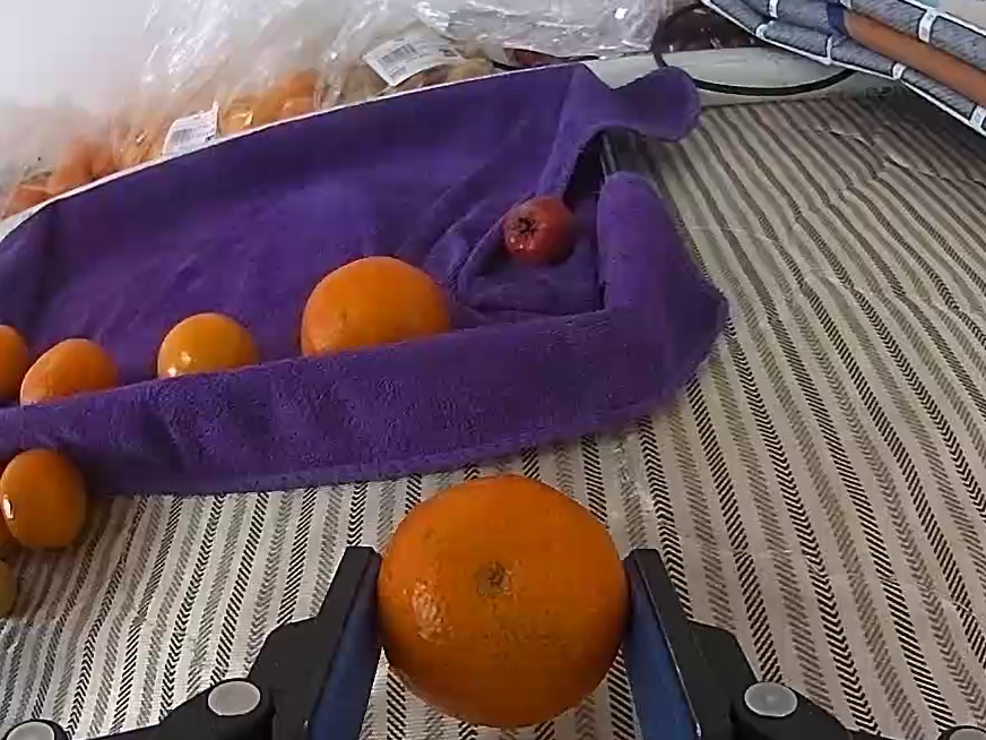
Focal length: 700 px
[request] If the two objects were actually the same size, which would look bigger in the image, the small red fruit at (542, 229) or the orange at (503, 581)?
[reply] The orange.
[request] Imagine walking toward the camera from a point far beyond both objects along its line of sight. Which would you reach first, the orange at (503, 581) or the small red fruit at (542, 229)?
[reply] The small red fruit.
